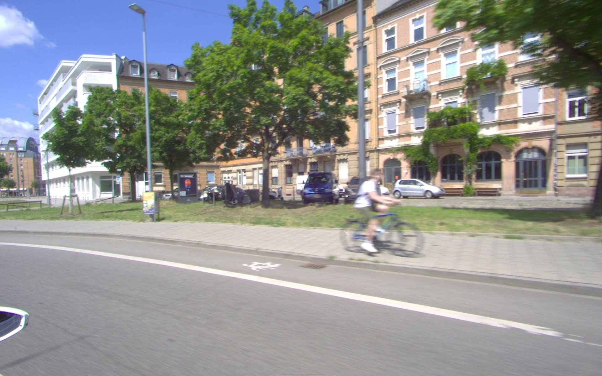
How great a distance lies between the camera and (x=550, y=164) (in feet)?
68.0

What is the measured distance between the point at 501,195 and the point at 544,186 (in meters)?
3.13

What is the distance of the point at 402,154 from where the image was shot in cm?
2759

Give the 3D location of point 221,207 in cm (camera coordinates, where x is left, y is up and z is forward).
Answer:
(475, -81, 1831)

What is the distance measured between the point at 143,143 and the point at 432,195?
2179cm

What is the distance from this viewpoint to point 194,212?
1664 centimetres

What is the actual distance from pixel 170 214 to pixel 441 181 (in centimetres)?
2101

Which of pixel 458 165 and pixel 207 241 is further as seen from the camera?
pixel 458 165

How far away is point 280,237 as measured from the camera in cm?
887

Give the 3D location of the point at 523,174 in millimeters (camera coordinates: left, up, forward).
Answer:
(-15800, 1325, 21936)

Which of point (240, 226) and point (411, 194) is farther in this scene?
point (411, 194)

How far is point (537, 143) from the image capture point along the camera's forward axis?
2115 cm

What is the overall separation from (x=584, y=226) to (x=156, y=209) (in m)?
14.4

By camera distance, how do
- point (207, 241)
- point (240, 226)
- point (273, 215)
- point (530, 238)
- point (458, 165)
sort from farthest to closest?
1. point (458, 165)
2. point (273, 215)
3. point (240, 226)
4. point (207, 241)
5. point (530, 238)

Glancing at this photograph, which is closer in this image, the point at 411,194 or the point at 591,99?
the point at 591,99

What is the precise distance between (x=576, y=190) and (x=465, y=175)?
21.7 feet

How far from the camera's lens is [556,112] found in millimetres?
20389

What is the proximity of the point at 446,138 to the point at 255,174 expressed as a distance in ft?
82.3

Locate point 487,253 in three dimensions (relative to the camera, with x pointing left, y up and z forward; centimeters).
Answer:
(-376, -116, 621)

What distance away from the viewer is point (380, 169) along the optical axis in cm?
2914

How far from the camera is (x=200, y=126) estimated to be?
15.8m

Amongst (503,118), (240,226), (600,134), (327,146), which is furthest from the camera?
(327,146)

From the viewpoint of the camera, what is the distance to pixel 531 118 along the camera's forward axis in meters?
21.3
